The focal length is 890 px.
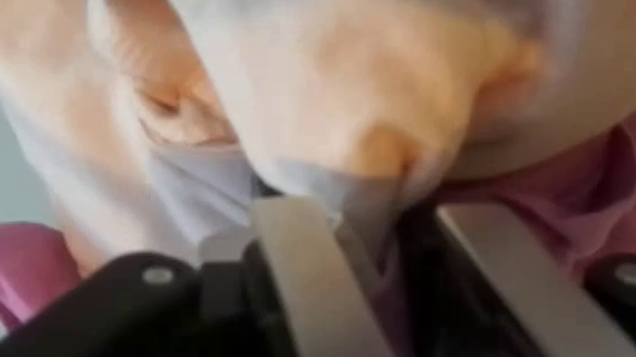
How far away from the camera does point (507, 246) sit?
0.424 ft

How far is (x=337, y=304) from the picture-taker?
4.22 inches

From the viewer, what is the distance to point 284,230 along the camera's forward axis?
12.7 cm

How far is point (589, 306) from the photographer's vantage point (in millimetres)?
115

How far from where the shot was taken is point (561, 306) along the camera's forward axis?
114 millimetres

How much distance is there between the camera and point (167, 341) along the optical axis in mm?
114

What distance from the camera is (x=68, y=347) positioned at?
99mm

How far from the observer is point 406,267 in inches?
6.15

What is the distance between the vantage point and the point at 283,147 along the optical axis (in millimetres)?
143
